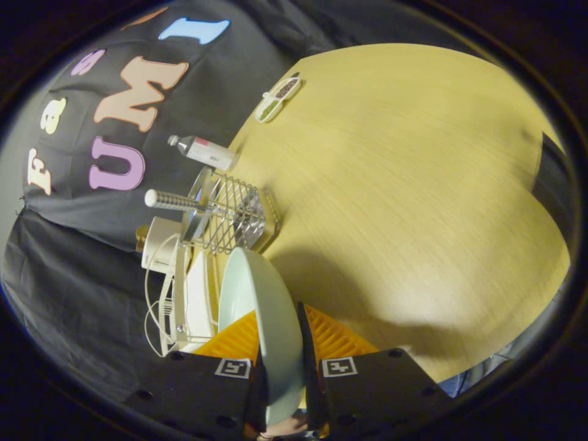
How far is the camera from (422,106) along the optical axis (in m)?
0.130

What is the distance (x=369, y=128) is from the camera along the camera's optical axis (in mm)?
175

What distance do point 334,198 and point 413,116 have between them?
4.82 inches

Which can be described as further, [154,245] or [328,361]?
[154,245]

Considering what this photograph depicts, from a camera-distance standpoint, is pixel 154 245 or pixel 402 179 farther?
pixel 154 245

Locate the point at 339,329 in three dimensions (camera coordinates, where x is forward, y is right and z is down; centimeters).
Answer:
(9.5, 2.6, 7.0)

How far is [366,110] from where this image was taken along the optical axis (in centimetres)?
18.7

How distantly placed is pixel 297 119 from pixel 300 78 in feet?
0.832

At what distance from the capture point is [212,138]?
2.513ft

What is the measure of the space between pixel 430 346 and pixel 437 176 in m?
0.126

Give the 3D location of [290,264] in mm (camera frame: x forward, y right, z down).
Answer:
(193, -3, 49)

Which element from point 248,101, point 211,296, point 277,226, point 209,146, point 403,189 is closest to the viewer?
point 403,189

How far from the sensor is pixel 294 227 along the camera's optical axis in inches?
8.22

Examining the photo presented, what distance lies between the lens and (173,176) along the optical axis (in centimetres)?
84.1

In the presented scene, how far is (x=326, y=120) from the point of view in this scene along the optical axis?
24.1cm

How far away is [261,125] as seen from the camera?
18.04 inches

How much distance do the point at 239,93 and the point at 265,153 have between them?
54.5 centimetres

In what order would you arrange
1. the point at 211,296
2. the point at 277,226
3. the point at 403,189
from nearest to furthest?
the point at 403,189 → the point at 277,226 → the point at 211,296

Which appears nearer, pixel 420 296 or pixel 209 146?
pixel 420 296

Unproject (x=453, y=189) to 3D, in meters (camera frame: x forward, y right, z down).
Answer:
(0.099, 0.104, -0.024)

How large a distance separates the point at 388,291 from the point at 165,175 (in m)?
1.037

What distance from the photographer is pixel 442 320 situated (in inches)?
2.97

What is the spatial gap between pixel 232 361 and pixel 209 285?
0.298m
